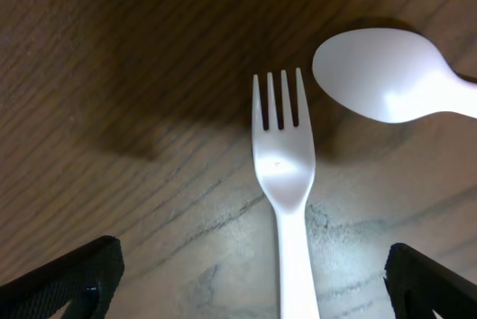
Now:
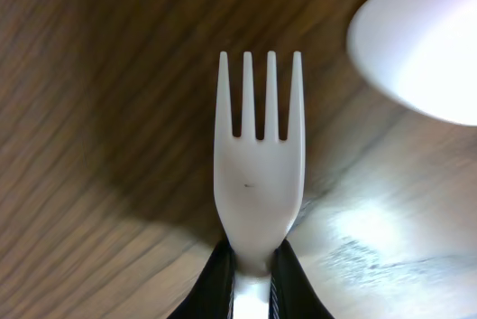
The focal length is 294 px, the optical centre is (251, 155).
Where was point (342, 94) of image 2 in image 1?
[308, 100]
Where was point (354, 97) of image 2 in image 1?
[316, 102]
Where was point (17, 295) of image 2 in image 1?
[51, 237]
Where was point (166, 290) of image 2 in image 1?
[172, 238]
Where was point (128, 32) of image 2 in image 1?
[176, 48]
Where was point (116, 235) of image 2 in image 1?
[142, 190]
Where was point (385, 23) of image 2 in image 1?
[336, 59]
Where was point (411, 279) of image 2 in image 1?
[352, 237]
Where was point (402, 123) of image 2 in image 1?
[346, 122]
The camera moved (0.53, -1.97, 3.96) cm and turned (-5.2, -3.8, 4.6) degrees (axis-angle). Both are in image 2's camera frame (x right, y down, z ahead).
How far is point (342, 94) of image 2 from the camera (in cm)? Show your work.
Same point in image 1: (308, 100)
Lens distortion: small
Without the rotation = (308, 100) rotated by (5.2, 3.8, -4.6) degrees = (324, 65)
Disparity in y = 65 - 94 = -29 px
Pixels from centre = 65 - 155 = -90 px
Depth = (focal length × move down - pixels from centre × move ahead) / disparity = (294 × (-1.97) - (-90) × 3.96) / (-29) = (-579.18 - (-356.4)) / (-29) = -222.78 / (-29) = 7.7 cm
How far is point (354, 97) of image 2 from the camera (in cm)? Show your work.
Same point in image 1: (316, 102)
Lens distortion: small
Without the rotation = (316, 102) rotated by (5.2, 3.8, -4.6) degrees = (333, 67)
Disparity in y = 67 - 97 = -30 px
Pixels from centre = 67 - 155 = -88 px
Depth = (focal length × move down - pixels from centre × move ahead) / disparity = (294 × (-1.97) - (-88) × 3.96) / (-30) = (-579.18 - (-348.48)) / (-30) = -230.7 / (-30) = 7.7 cm
